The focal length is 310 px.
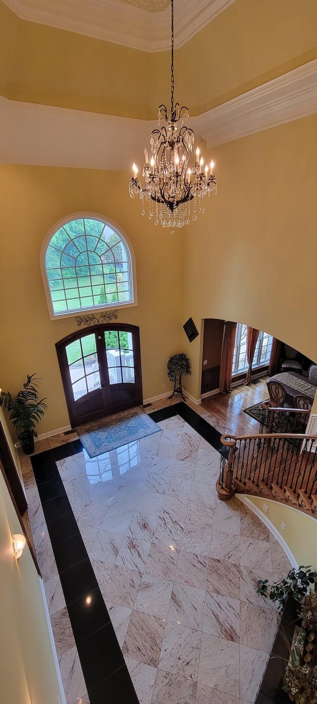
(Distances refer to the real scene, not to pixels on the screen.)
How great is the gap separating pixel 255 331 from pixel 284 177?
4579 millimetres

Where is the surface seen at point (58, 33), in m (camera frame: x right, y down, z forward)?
(-1.06, -3.37, 3.24)

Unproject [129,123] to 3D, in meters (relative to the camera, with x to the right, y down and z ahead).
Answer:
(-0.42, -3.28, 4.39)

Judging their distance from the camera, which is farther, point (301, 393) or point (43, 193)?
point (301, 393)

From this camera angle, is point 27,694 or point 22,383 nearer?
point 27,694

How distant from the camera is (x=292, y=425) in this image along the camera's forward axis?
664 centimetres

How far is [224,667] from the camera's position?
318 centimetres

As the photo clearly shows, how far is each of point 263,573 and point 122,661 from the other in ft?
6.35

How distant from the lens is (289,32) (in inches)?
118

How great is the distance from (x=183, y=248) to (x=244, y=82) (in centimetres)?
320

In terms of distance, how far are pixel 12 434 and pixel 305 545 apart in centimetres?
518

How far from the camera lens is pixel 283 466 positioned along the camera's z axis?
197 inches

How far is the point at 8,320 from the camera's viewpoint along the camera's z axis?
17.3 feet

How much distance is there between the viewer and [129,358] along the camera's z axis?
6980 mm

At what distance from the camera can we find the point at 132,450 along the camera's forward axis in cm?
612

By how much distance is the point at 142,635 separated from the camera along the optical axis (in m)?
3.41

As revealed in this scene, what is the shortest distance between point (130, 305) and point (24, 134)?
3.28 metres

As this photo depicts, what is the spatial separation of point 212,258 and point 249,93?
2566 mm

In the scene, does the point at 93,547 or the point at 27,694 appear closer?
the point at 27,694

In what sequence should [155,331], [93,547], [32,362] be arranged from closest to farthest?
1. [93,547]
2. [32,362]
3. [155,331]

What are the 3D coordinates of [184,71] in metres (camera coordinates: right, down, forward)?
(0.33, -3.60, 3.93)

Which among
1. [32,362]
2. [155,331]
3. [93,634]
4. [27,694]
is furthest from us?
[155,331]

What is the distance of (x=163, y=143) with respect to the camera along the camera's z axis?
8.91 ft
